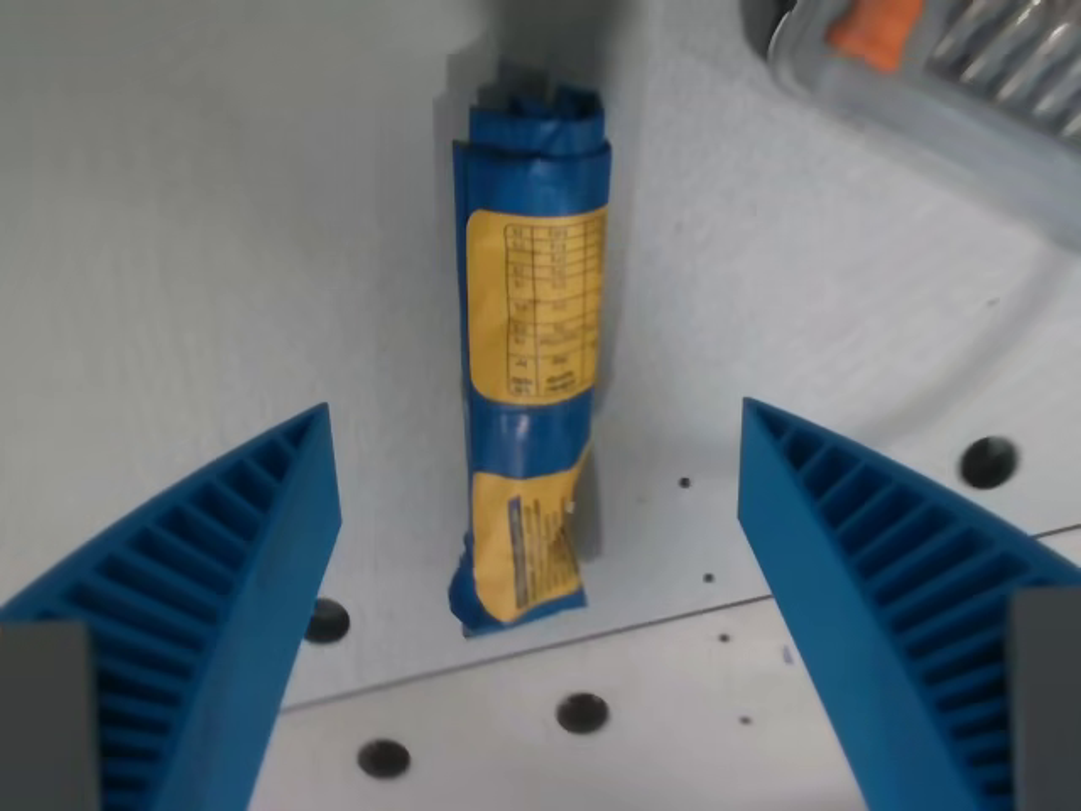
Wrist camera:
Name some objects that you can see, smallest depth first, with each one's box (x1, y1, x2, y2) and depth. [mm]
1. blue rolled plastic wrapper: [449, 88, 611, 635], 231 mm
2. clear plastic case: [767, 0, 1081, 248], 246 mm

